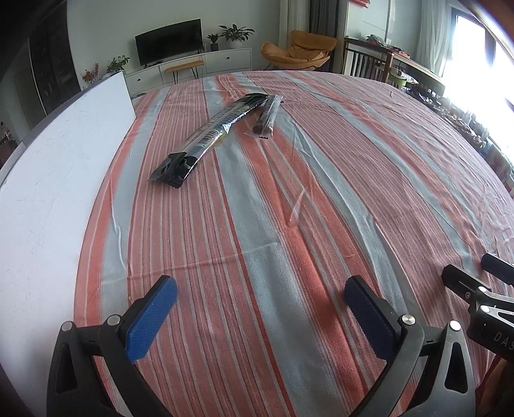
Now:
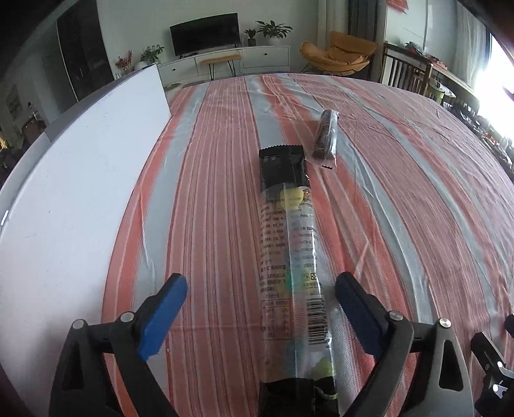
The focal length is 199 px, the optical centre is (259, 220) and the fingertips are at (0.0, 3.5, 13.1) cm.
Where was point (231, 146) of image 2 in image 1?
[186, 133]
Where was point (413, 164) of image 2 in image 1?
[355, 131]
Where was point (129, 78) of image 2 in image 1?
[96, 85]
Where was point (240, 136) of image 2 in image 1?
[194, 125]
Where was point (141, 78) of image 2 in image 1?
[108, 85]
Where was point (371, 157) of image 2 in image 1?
[311, 128]
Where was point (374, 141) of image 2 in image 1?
[316, 117]
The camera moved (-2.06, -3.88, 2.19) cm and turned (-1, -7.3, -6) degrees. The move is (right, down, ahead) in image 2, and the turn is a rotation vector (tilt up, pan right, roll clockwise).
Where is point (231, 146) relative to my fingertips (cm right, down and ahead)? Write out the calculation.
In image 1: (186, 133)
Lens distortion: too large to triangulate
Depth ≈ 20.2 cm
Right of the camera ≈ -3.0 cm
Down from the camera ≈ -8.1 cm
Offset = (right, down, depth) - fingertips = (-3.0, -8.1, 20.2) - (0.0, 3.5, 13.1) = (-3.0, -11.6, 7.1) cm
Between the fingers? no
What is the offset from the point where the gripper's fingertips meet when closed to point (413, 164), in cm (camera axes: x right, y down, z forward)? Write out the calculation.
In image 1: (355, 131)
Lens distortion: significant, but it mostly cancels in the depth
With the camera's turn undone = (355, 131) rotated by (1, 7.3, 6) degrees = (399, 133)
Disparity in y = 133 - 164 = -31 px
Pixels from centre = 133 - 220 = -87 px
Depth = (focal length · move down - pixels from centre · move ahead) / disparity = (199 · (-3.88) - (-87) · 2.19) / (-31) = (-772.12 - (-190.53)) / (-31) = -581.59 / (-31) = 18.8 cm
Right of the camera ≈ 19.6 cm
Down from the camera ≈ -7.2 cm
Offset = (right, down, depth) - fingertips = (19.6, -7.2, 18.8) - (0.0, 3.5, 13.1) = (19.6, -10.7, 5.7) cm
Between the fingers? no
